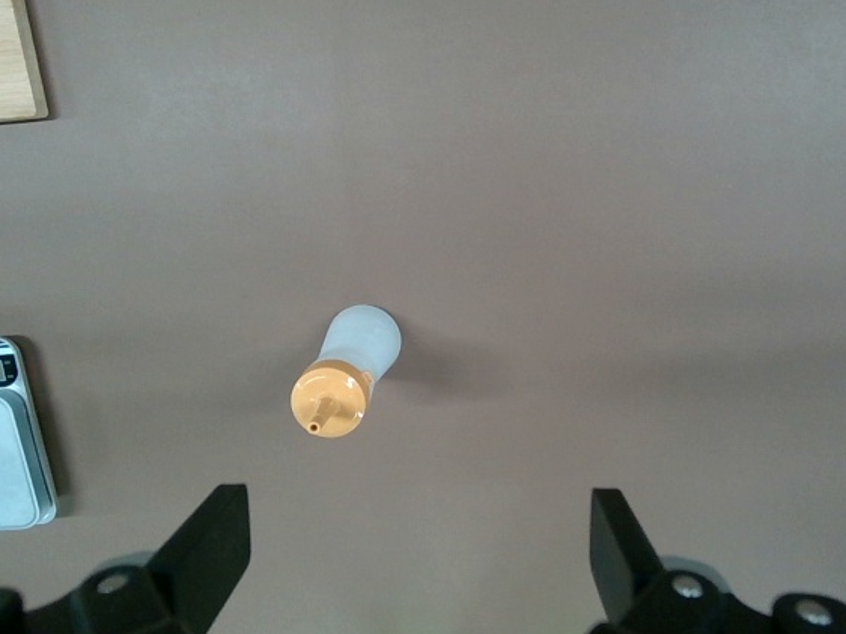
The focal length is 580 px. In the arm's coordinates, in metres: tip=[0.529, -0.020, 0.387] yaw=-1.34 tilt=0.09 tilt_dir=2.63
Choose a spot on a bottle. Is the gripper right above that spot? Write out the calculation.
Bottle: at (363, 339)
Spot straight below the gripper: (472, 277)
Offset right in the picture ≈ -0.088 m
Offset up in the picture ≈ -0.040 m
Picture right, in the arm's axes = (cos(yaw), sin(yaw)) = (cos(-1.34), sin(-1.34)) = (0.229, -0.973)
Picture up, in the arm's axes = (-sin(yaw), cos(yaw)) = (0.973, 0.229)
Move = offset right × picture right + offset up × picture up = -0.088 × (0.229, -0.973) + (-0.040) × (0.973, 0.229) = (-0.059, 0.076) m
New position = tip + move = (0.529, -0.020) + (-0.059, 0.076) = (0.470, 0.056) m
Distance to move = √((-0.059)² + 0.076²) = 0.096 m
Lined up (within 0.02 m)? 0.096 ≥ 0.02, so no
